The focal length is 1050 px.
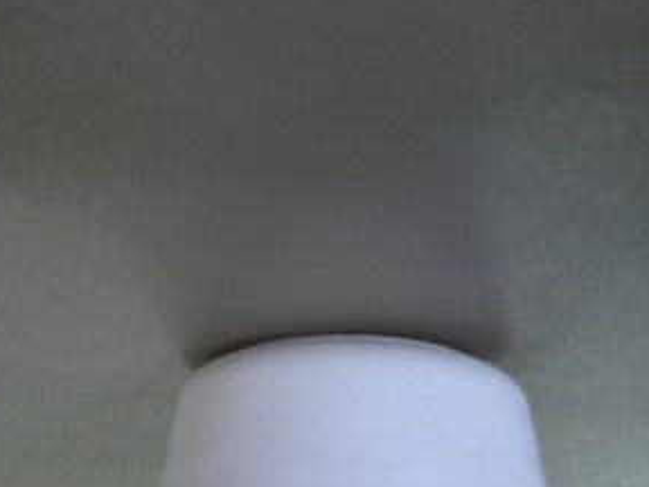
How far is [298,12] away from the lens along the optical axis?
83 mm

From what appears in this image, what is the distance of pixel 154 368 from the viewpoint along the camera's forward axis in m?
0.180

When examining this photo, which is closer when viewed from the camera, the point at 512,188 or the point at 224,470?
the point at 512,188

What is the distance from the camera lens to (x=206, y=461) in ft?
0.486

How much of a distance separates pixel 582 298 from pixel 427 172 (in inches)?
1.87

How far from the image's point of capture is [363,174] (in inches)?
4.32

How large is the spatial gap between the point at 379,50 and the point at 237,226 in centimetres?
4.0

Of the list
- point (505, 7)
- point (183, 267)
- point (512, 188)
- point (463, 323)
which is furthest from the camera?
point (463, 323)

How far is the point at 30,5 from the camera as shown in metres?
0.080

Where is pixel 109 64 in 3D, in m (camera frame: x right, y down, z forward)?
(-0.019, -0.015, 0.089)

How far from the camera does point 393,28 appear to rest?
0.085 m

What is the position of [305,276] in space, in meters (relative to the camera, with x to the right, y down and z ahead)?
(-0.003, 0.004, 0.139)

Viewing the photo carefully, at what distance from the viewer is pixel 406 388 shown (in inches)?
5.79

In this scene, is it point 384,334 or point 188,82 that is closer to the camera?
point 188,82

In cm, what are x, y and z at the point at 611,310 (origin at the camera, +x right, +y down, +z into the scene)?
(4.0, 0.9, 15.3)

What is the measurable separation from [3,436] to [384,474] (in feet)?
0.412

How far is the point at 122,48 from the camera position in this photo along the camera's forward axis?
8.6 centimetres

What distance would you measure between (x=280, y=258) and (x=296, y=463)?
1.11 inches

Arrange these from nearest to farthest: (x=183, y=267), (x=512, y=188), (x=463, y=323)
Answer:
(x=512, y=188), (x=183, y=267), (x=463, y=323)

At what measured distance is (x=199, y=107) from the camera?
96 mm

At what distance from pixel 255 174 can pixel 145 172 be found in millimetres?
12

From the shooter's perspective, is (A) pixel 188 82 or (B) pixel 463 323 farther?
(B) pixel 463 323
